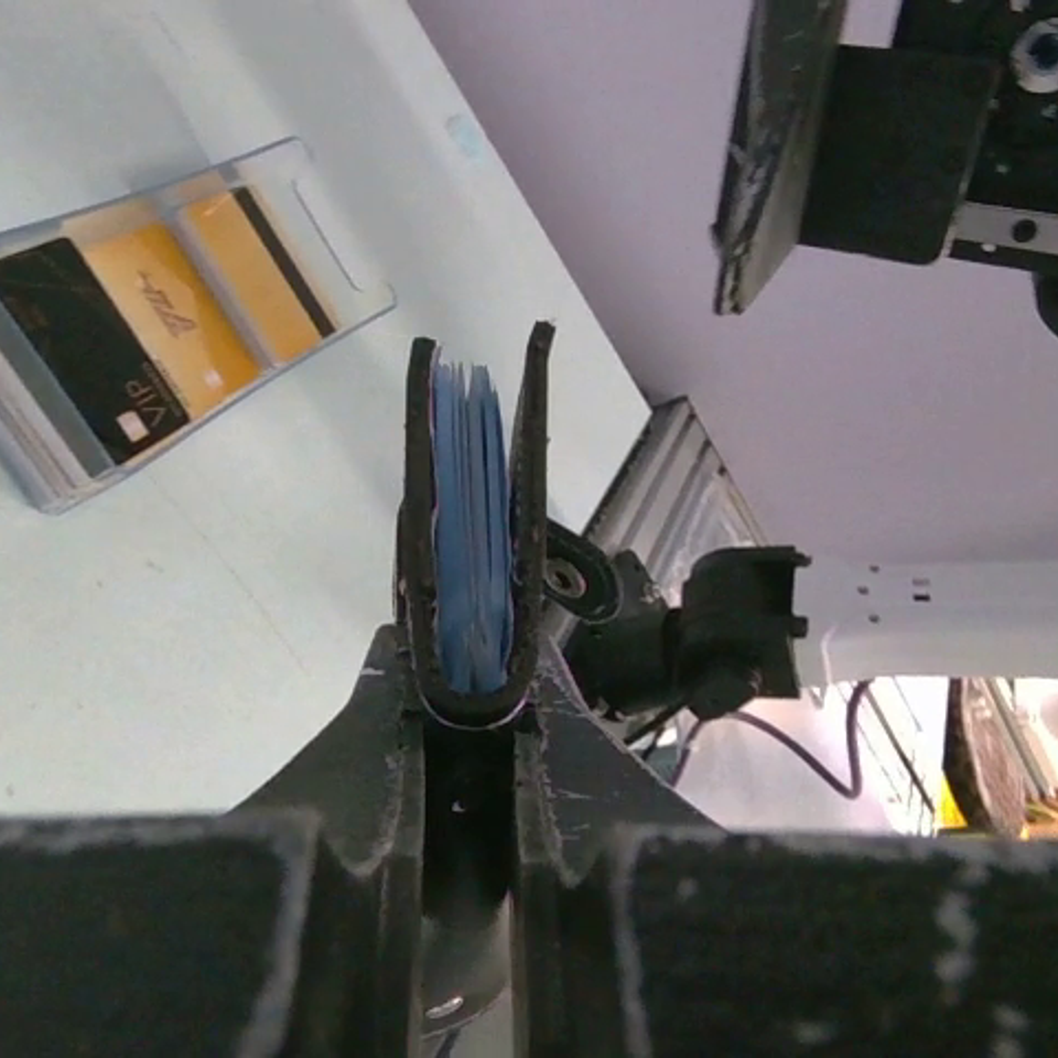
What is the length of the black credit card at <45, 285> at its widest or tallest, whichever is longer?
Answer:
I'd put the black credit card at <45, 285> at 3.3 inches.
